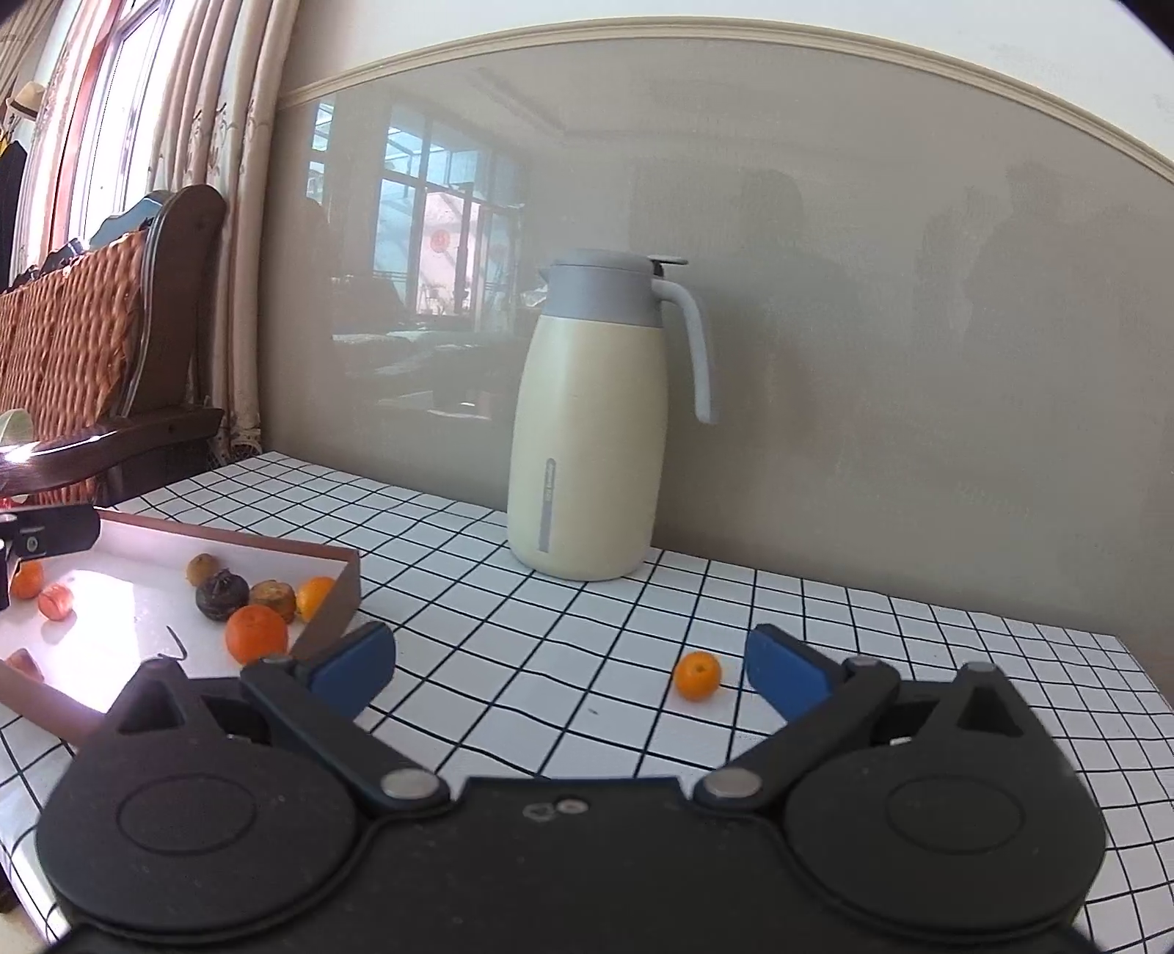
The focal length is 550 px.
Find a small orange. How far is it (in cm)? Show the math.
Location: (698, 671)
Endpoints: (679, 693), (715, 657)
Size in the image = √((715 − 679)² + (693 − 657)²) = 51 px
Real size ≈ 3.2 cm
Distance = focal length × real size / size in the image = 550 × 3.2 / 51 = 34.5 cm
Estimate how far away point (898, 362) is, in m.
0.45
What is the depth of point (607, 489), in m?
0.44
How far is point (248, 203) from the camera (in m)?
0.61
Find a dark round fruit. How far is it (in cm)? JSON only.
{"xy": [221, 594], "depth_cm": 32.6}
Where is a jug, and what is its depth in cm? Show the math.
Location: (593, 398)
Endpoints: (588, 579), (639, 255)
Size in the image = √((639 − 588)² + (579 − 255)²) = 328 px
Real size ≈ 27.1 cm
Distance = focal length × real size / size in the image = 550 × 27.1 / 328 = 45.4 cm
